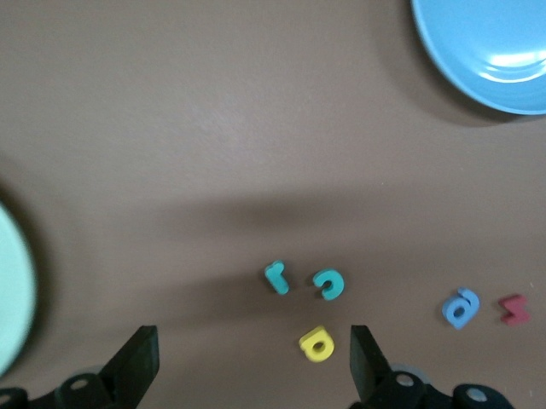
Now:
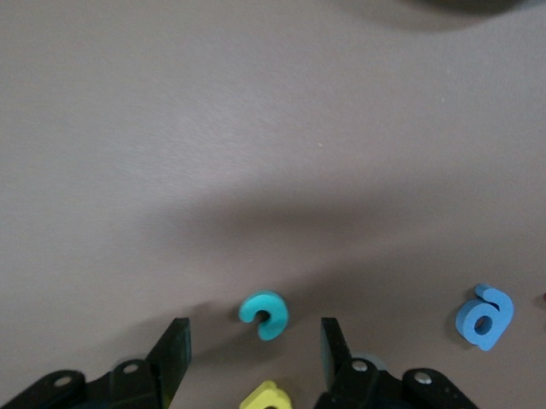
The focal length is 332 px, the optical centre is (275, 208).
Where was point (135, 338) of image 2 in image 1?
[242, 286]
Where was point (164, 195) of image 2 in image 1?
[279, 199]
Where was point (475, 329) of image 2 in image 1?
[454, 314]
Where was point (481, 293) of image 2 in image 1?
[461, 292]
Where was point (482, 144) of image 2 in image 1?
[478, 199]
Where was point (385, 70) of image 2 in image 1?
[429, 144]
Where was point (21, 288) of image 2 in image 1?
[178, 243]
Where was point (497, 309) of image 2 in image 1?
[469, 304]
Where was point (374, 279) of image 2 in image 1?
[397, 273]
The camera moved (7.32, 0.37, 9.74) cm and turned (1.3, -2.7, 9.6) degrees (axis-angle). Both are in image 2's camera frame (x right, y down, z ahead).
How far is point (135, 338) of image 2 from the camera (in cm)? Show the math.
Same point in image 1: (242, 286)
Lens distortion: small
Corrected for the turn = (242, 286) rotated by (-1.3, 2.7, -9.6) degrees = (272, 297)
Parallax in x = 272 - 135 = 137 px
Pixels from centre = 272 - 275 = -3 px
Depth = (focal length * move right - pixels from centre * move ahead) / parallax = (332 * 7.32 - (-3) * 9.74) / 137 = (2430.24 - (-29.22)) / 137 = 2459.46 / 137 = 18.0 cm
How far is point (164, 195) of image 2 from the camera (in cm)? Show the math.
Same point in image 1: (279, 199)
Lens distortion: small
Corrected for the turn = (279, 199) rotated by (-1.3, 2.7, -9.6) degrees = (294, 205)
Parallax in x = 294 - 164 = 130 px
Pixels from centre = 294 - 275 = 19 px
Depth = (focal length * move right - pixels from centre * move ahead) / parallax = (332 * 7.32 - 19 * 9.74) / 130 = (2430.24 - 185.06) / 130 = 2245.18 / 130 = 17.3 cm
